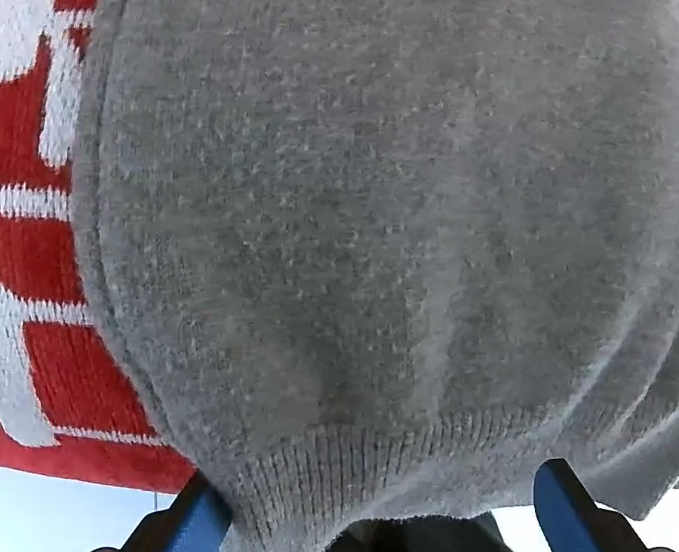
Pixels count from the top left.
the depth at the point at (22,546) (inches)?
24
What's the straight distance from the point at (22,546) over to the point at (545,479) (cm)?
93
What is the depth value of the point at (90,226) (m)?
0.07
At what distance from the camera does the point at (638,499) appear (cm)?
15
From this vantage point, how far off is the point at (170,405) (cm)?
8
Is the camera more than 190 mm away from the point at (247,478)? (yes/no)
no
